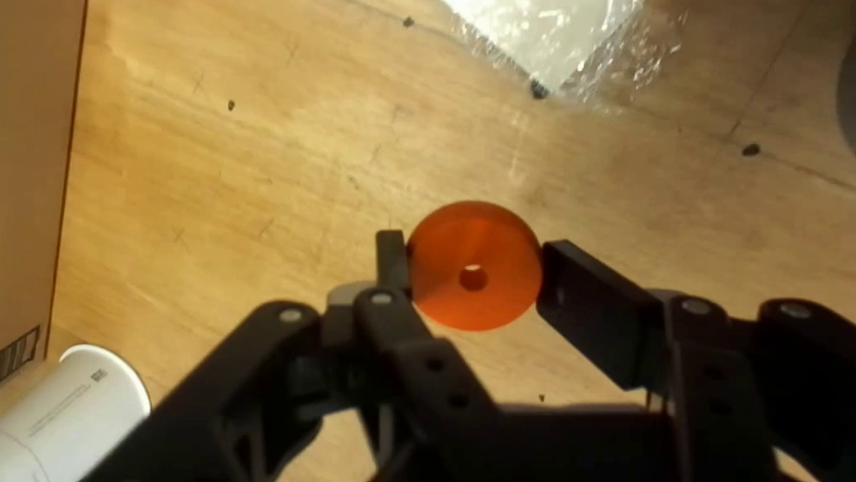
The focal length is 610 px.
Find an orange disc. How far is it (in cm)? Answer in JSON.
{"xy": [473, 243], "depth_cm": 15.4}
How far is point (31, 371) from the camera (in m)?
0.468
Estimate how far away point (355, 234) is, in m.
0.339
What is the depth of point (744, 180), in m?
0.259
